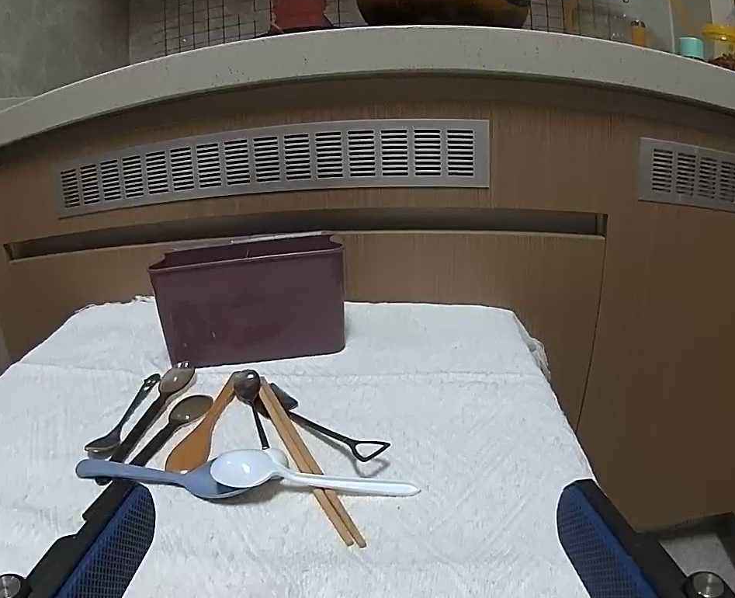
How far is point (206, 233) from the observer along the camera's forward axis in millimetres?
582

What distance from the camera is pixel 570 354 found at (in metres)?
0.582

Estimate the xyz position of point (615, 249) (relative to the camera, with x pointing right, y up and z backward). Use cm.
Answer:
(30.4, 6.6, -53.1)

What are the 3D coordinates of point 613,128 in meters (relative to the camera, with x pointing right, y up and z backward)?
(0.288, 0.206, -0.485)

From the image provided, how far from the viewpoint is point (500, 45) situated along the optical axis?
44.9cm

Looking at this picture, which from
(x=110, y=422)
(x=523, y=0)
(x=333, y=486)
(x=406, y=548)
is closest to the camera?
(x=406, y=548)

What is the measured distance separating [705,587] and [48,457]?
0.406 meters

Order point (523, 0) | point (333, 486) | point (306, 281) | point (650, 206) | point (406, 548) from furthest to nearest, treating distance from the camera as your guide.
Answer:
point (523, 0) > point (650, 206) > point (306, 281) > point (333, 486) > point (406, 548)

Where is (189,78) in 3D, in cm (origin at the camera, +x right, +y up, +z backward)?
(-20.3, 26.1, -48.8)

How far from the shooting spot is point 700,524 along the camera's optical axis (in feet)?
2.350

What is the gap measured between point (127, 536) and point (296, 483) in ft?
0.669

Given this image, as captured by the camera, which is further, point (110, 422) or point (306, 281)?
point (306, 281)

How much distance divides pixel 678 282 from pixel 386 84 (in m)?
0.441

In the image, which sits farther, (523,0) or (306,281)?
(523,0)

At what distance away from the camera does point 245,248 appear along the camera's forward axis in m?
0.487

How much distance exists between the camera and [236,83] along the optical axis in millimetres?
489

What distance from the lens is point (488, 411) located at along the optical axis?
357 millimetres

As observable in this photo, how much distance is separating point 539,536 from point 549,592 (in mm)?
40

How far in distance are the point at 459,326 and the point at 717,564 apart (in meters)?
0.735

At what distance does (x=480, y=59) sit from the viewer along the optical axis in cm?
45.8

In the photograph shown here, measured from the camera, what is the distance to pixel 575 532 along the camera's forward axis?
0.094m

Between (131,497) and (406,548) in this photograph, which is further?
(406,548)

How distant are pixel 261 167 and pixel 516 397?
0.380 m
